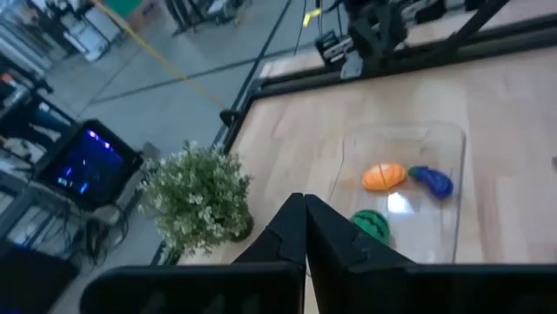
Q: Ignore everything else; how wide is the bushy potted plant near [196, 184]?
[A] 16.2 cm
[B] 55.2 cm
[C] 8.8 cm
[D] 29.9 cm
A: [A] 16.2 cm
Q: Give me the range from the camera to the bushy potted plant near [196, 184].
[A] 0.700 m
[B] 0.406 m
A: [B] 0.406 m
